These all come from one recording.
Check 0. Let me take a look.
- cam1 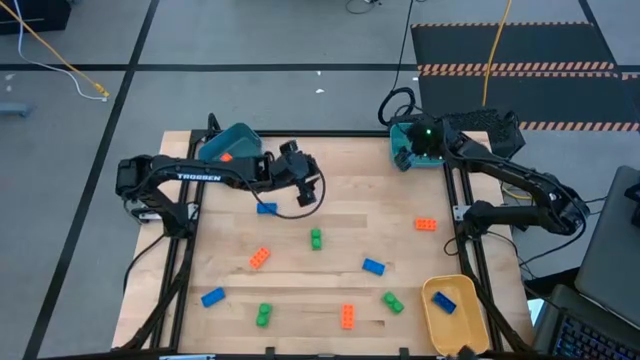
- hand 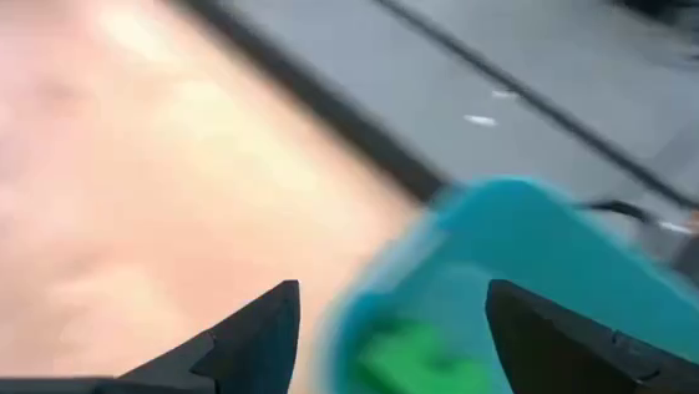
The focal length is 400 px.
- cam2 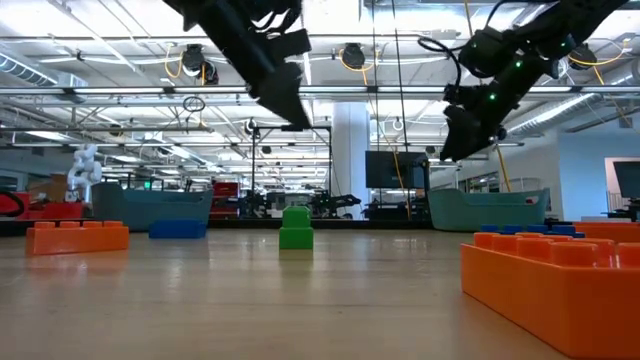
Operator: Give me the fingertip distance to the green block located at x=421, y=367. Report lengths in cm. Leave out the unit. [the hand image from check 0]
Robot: 13.0
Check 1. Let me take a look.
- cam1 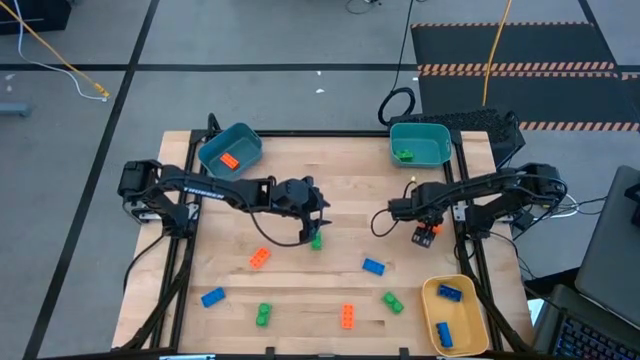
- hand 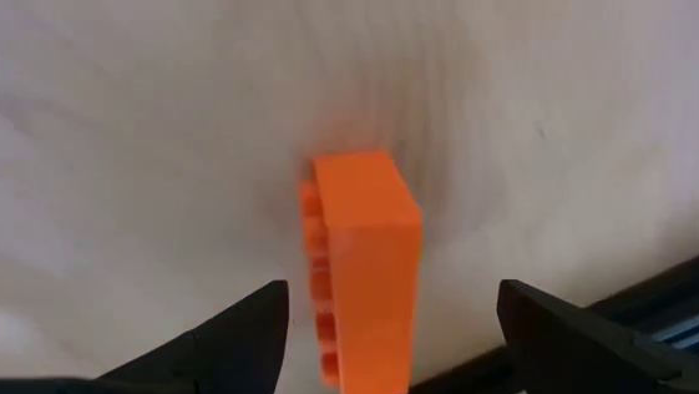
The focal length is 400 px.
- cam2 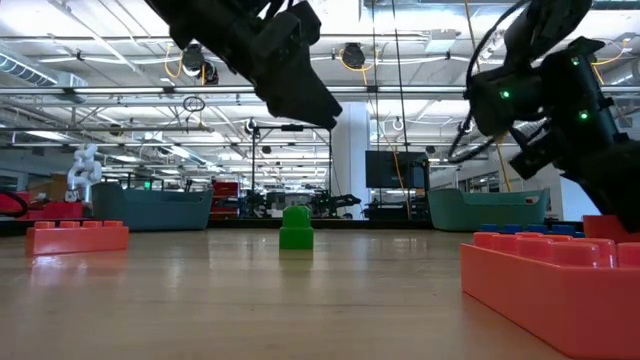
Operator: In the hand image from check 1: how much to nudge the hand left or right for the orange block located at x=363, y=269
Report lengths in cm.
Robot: left 0.9
